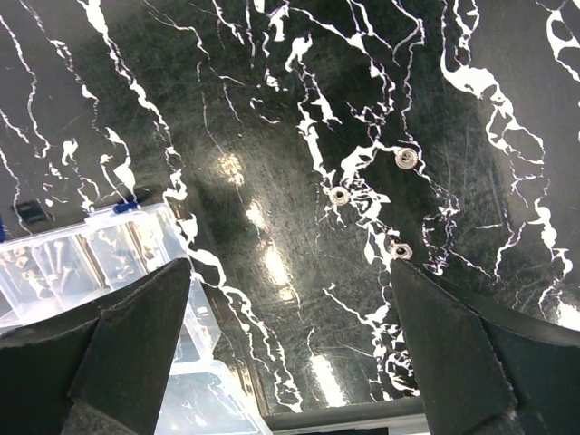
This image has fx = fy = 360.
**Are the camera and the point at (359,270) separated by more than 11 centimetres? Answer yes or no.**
yes

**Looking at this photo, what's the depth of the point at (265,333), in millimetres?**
Close to 302 millimetres.

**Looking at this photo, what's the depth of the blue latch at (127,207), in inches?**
I'd estimate 10.3 inches.

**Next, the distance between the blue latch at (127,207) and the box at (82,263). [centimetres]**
I'd say 9.1 centimetres.

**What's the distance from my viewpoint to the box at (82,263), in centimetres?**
It's roughly 30.8 centimetres from the lens.

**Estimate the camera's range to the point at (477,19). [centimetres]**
The depth is 19.4 centimetres.

